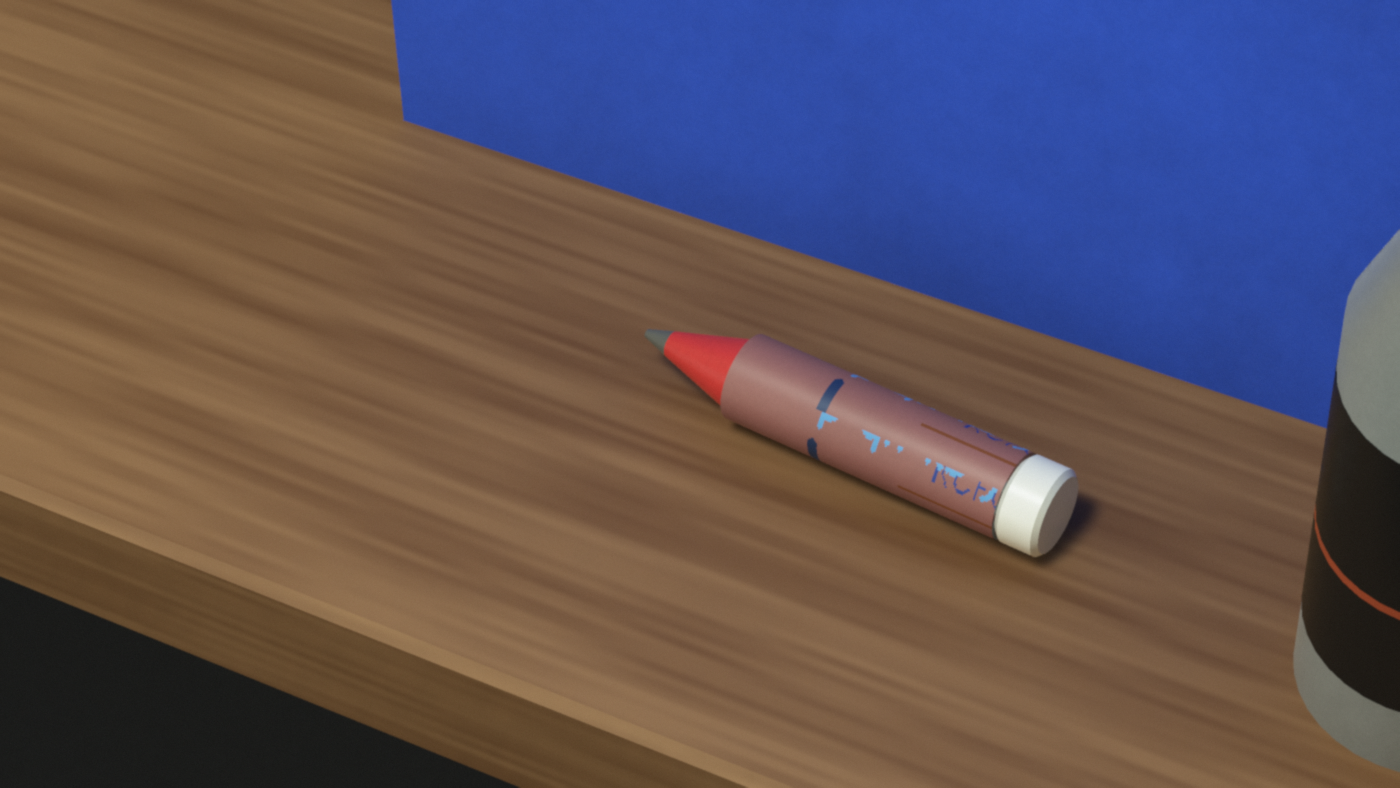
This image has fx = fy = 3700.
### Looking at the picture, what's the actual width of the marker at (880, 436), in centimeters?
Just about 1.6 centimetres.

### How big is the marker at (880, 436) along its longest side, in centimeters?
About 8.6 centimetres, I think.

